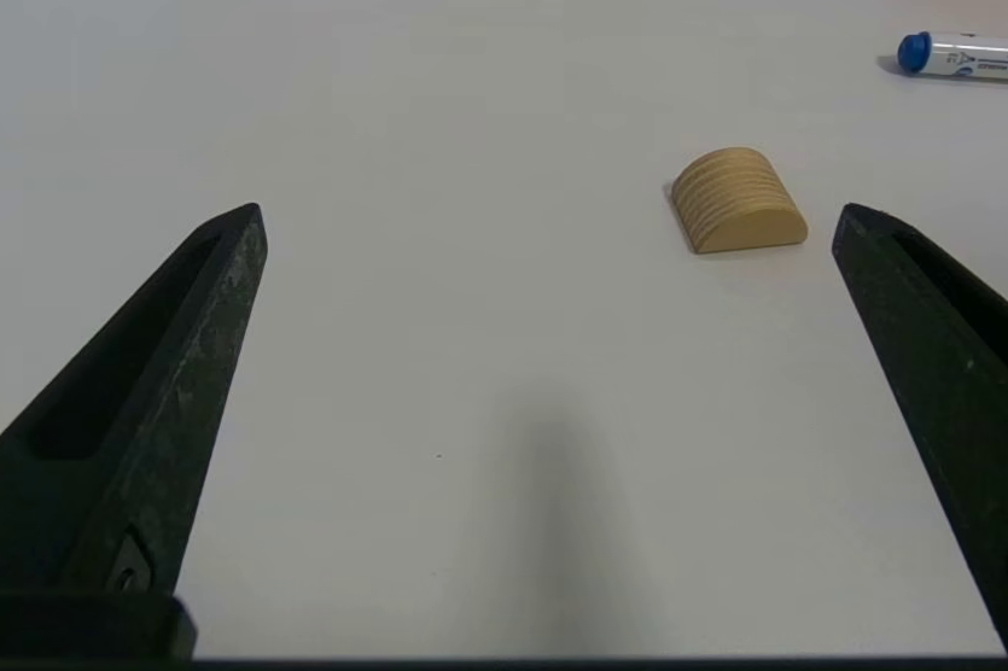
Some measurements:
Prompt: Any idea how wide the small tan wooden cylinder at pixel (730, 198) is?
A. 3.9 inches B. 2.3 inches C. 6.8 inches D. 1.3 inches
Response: D.

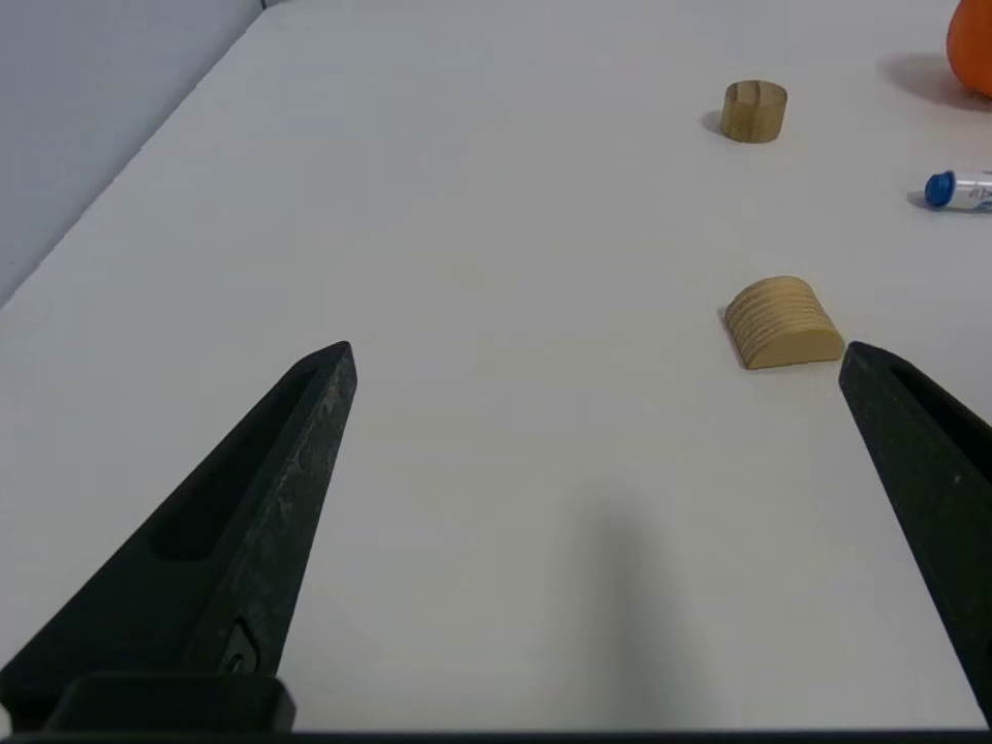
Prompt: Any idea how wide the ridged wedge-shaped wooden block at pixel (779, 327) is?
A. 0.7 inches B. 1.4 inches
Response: B.

